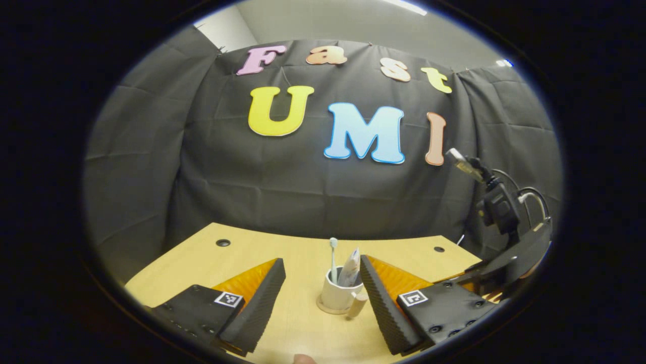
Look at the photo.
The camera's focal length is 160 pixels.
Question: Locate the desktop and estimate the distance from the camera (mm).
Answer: x=303, y=258, 504 mm

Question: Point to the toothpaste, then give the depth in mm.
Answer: x=351, y=273, 274 mm

